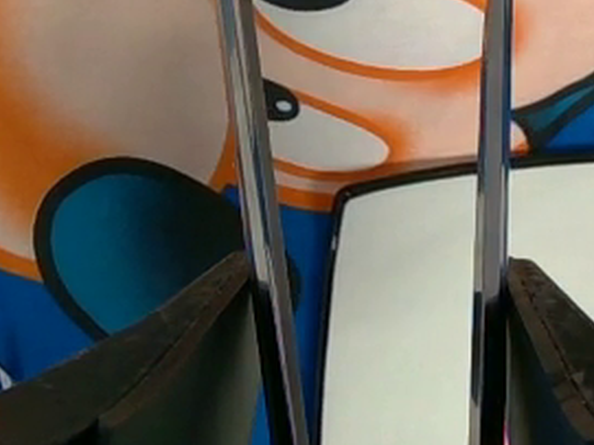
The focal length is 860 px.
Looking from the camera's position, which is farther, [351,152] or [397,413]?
[397,413]

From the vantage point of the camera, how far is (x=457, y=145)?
0.286 m

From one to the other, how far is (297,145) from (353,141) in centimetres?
1.9

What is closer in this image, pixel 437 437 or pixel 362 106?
pixel 362 106

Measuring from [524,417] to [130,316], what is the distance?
198mm

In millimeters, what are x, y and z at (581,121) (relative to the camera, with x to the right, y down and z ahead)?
(100, -35, 291)

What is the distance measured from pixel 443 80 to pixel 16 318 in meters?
0.155

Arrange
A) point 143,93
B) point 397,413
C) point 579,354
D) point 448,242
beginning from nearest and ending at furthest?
point 579,354, point 143,93, point 448,242, point 397,413

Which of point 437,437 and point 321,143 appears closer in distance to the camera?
point 321,143

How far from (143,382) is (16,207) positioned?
7.41 inches

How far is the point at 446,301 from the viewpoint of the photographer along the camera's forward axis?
298 mm

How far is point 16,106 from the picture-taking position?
0.842 feet

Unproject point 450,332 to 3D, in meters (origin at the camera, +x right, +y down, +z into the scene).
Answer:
(0.055, 0.039, 0.306)

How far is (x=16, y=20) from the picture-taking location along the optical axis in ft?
0.809

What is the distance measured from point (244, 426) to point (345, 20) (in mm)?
158

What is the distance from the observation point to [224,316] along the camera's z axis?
123 millimetres

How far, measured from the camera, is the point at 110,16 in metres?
0.251

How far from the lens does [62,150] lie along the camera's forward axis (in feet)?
0.867

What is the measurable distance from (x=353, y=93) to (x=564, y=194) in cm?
8.2

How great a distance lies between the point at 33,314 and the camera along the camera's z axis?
11.23 inches

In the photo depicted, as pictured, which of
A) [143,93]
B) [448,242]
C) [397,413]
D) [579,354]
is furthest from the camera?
[397,413]

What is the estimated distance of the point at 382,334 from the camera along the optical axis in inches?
11.77

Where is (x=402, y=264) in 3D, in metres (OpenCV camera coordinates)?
(0.035, 0.014, 0.285)
